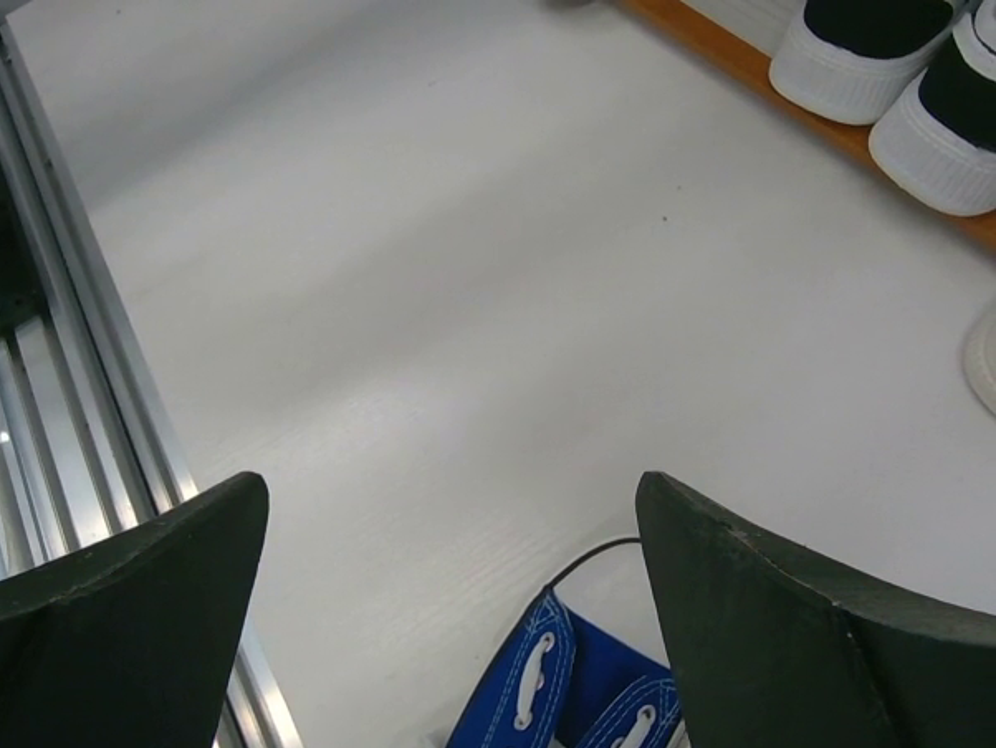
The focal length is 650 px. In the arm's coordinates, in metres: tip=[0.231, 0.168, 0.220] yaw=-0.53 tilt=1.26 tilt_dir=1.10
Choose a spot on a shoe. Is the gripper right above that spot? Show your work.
Shoe: at (935, 139)
Going straight down, the gripper lands at: (520, 587)
Offset right in the image: about 0.212 m
Offset up in the image: about 0.197 m
Image right, in the arm's axes = (cos(yaw), sin(yaw)) = (cos(-0.53), sin(-0.53)) = (0.863, -0.506)
Image up, in the arm's axes = (-sin(yaw), cos(yaw)) = (0.506, 0.863)
Move = offset right * image right + offset up * image up = 0.212 * (0.863, -0.506) + 0.197 * (0.506, 0.863) = (0.283, 0.063) m
New position = tip + move = (0.231, 0.168) + (0.283, 0.063) = (0.514, 0.231) m
Distance to move = sqrt(0.283^2 + 0.063^2) = 0.290 m
Lined up (within 0.02 m)? 0.290 >= 0.02, so no
